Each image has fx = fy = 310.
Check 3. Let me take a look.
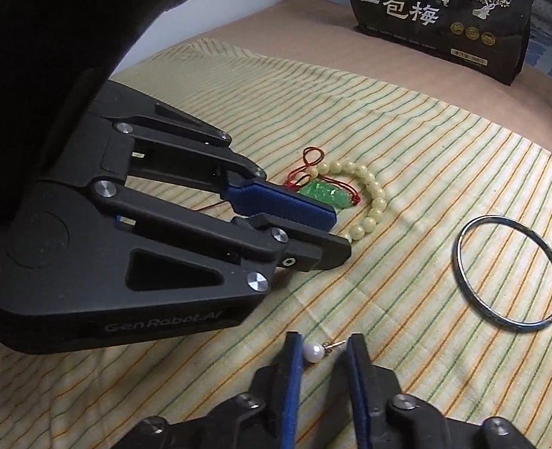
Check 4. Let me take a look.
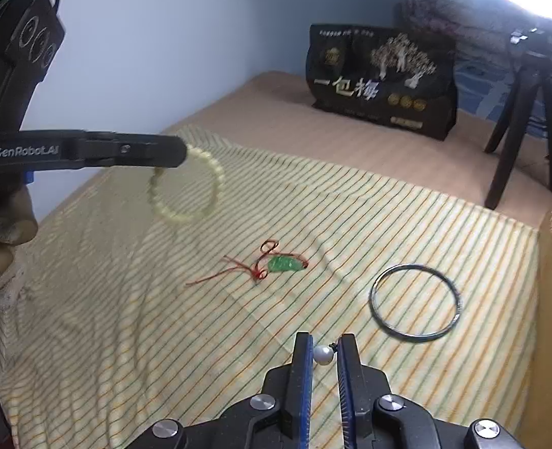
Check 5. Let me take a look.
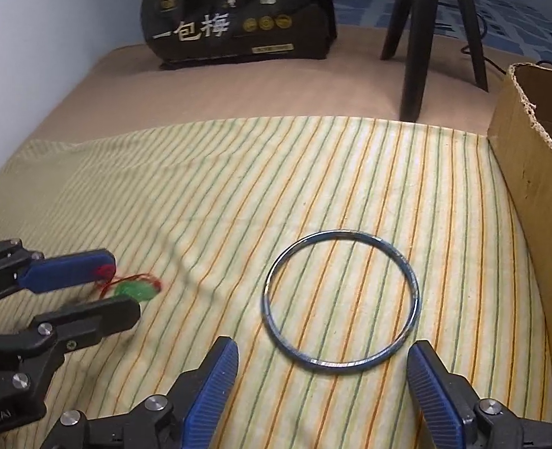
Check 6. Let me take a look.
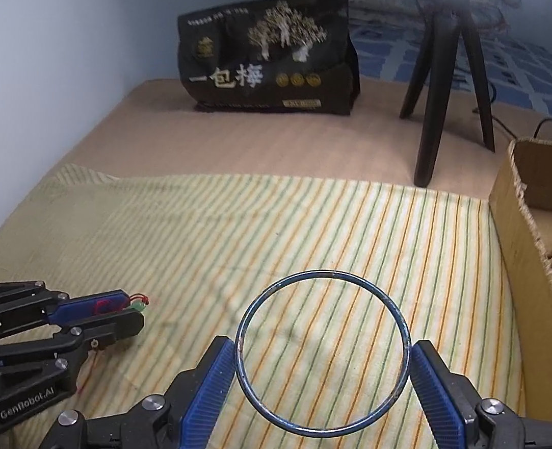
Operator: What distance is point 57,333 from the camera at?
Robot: 13.2 centimetres
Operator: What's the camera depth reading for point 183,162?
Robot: 33.6 centimetres
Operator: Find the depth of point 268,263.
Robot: 21.4 centimetres
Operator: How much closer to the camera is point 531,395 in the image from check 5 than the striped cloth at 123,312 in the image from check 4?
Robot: 17.5 centimetres
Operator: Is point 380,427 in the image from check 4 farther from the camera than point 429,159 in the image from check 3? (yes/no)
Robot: no
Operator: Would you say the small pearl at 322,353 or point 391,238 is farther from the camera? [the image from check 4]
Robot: point 391,238
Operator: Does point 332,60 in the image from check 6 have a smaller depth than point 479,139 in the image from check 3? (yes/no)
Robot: no
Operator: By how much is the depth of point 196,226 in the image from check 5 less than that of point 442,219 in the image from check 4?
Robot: 9.0 centimetres
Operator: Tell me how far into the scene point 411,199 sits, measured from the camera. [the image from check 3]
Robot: 16.3 centimetres
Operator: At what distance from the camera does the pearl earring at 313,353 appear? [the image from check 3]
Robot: 11.5 centimetres
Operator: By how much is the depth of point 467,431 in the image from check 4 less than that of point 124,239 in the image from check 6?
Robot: 20.9 centimetres
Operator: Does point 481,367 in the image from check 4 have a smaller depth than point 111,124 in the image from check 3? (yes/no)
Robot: no
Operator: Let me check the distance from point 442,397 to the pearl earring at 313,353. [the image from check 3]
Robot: 5.5 centimetres
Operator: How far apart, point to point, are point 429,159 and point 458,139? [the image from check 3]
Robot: 3.9 centimetres
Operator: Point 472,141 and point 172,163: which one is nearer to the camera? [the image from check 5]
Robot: point 472,141
